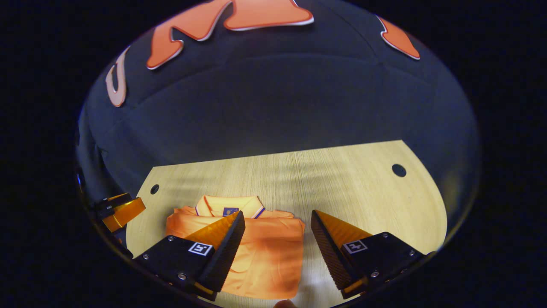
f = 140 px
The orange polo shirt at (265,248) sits 0.19 m from the camera.
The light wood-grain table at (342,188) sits 0.28 m from the camera.
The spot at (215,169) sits 0.39 m from the camera.
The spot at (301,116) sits 0.29 m from the camera.
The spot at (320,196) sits 0.27 m from the camera.
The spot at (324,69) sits 0.19 m from the camera.
